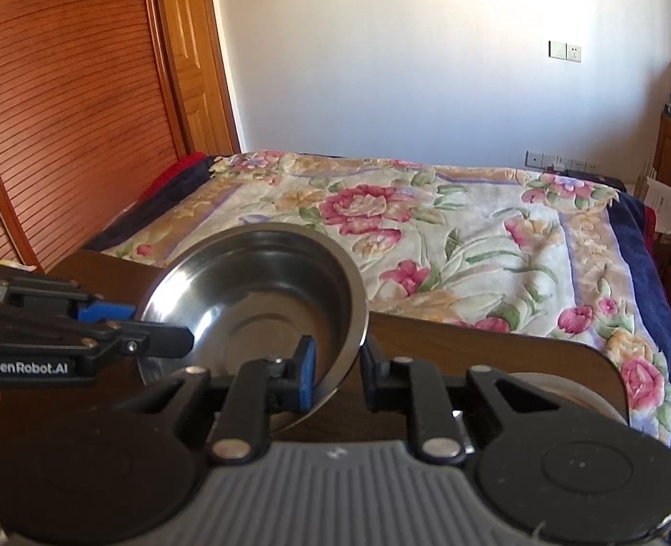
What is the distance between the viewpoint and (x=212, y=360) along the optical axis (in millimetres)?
183

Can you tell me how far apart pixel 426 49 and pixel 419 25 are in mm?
129

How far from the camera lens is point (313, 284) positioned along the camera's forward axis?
18.6cm

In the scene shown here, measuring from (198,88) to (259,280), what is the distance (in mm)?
2103

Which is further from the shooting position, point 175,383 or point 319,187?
point 319,187

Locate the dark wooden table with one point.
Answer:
[482,349]

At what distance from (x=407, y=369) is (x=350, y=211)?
35.18 inches

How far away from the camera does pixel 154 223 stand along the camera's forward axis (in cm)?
95.4

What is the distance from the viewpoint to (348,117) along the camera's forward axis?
188.4 centimetres

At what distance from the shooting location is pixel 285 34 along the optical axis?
169.1 centimetres

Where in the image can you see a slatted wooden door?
[47,112]

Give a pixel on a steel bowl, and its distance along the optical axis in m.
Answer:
(259, 301), 0.197 m

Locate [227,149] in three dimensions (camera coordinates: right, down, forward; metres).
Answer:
(-0.707, -0.802, 2.160)

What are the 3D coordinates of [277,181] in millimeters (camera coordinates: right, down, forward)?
(-198, -308, 1176)

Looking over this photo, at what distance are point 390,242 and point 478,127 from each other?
3.965 feet

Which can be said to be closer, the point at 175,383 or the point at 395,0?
the point at 175,383

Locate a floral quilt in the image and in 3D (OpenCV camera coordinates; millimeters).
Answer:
(433, 233), at (242, -96, 855)

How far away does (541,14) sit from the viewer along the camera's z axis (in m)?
1.134

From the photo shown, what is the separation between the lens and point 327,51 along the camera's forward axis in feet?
5.516

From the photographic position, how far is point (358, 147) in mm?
1978

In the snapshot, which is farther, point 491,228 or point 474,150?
point 474,150
